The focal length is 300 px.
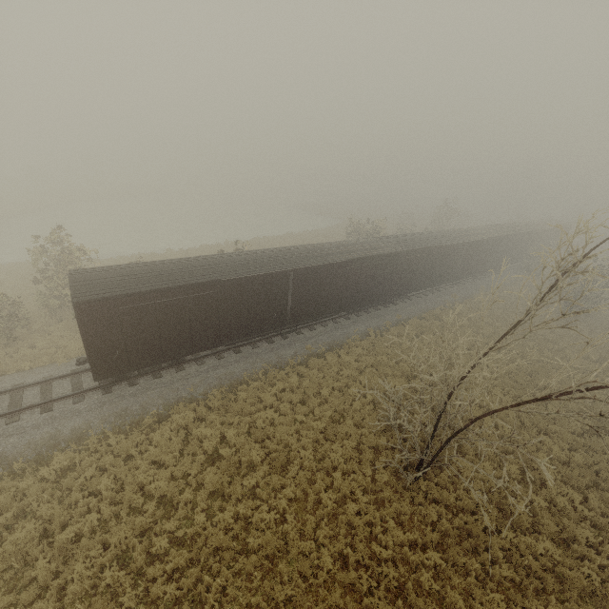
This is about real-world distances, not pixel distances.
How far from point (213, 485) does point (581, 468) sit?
581 inches

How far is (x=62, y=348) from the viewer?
16.7 m

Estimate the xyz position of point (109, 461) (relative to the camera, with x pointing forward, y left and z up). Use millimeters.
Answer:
(11086, 7085, -5699)

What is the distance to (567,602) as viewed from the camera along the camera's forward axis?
8.72m

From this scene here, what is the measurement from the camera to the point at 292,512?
1023 centimetres

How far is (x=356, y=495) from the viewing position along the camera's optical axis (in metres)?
10.8

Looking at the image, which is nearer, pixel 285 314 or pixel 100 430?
pixel 100 430

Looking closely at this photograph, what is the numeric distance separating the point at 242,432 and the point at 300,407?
112 inches

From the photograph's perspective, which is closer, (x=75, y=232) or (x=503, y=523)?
(x=503, y=523)

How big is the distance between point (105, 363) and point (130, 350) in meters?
1.03

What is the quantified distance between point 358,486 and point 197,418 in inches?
287

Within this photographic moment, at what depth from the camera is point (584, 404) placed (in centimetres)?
1531

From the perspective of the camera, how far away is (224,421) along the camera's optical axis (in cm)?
1345

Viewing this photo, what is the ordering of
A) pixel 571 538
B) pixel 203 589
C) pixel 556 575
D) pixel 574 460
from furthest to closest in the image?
pixel 574 460
pixel 571 538
pixel 556 575
pixel 203 589

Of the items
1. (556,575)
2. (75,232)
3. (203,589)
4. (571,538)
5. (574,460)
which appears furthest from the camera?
(75,232)

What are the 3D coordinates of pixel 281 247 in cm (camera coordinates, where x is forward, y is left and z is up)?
(1858, 142, 345)

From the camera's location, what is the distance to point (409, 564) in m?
9.23

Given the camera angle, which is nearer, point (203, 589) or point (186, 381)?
point (203, 589)

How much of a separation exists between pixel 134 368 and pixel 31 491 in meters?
4.89

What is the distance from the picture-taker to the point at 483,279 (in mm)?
31906

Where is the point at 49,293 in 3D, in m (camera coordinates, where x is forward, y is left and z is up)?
(17.75, 14.84, 0.64)

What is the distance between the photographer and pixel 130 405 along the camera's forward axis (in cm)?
1311
